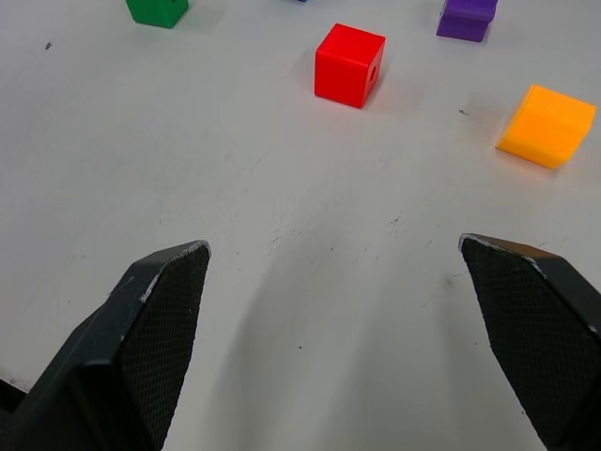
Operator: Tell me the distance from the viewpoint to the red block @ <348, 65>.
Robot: 187 millimetres
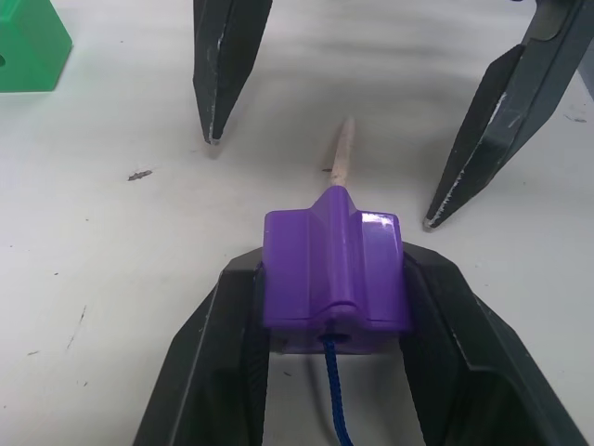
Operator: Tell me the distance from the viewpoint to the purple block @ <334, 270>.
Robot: 71 millimetres
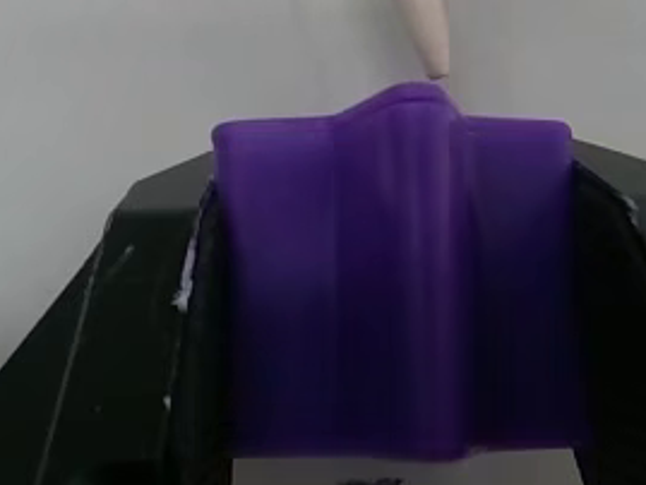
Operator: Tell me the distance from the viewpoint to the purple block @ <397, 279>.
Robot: 78 millimetres
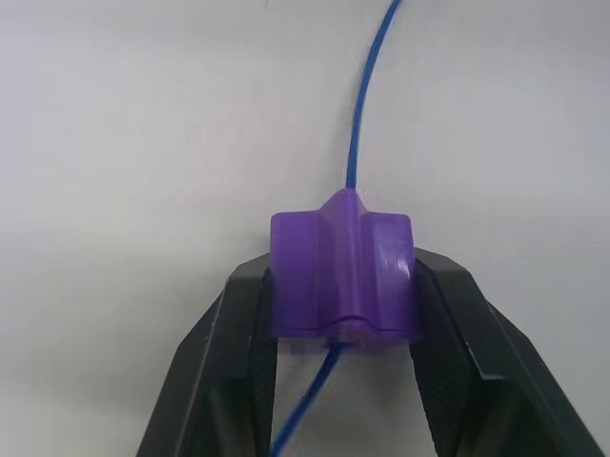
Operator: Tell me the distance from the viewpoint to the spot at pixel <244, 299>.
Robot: 72 millimetres
